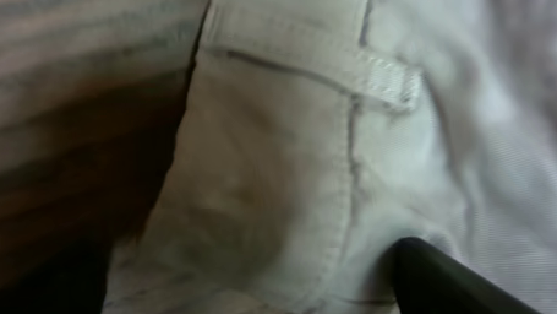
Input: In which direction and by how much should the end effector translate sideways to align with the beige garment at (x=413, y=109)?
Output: 38 mm to the right.
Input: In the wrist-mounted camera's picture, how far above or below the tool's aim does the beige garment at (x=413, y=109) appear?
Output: 34 mm up.
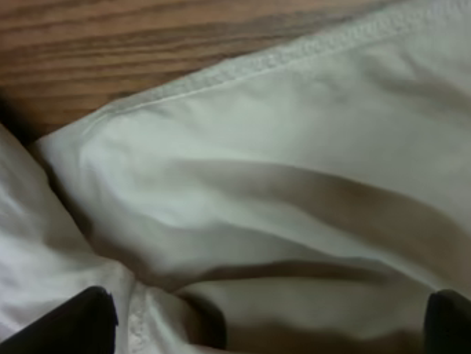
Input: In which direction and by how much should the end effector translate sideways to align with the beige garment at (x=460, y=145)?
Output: 85 mm to the right.
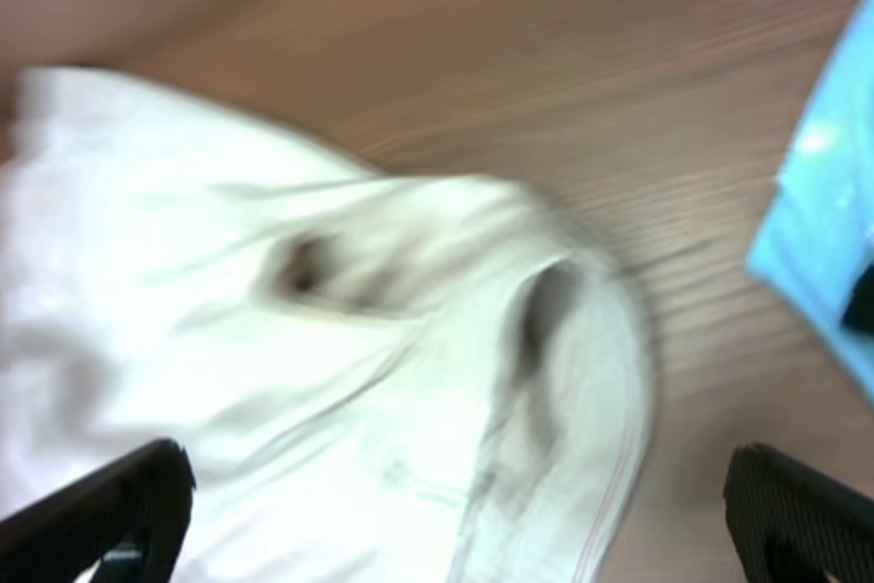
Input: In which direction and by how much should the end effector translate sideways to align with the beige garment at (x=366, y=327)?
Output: 56 mm to the left.
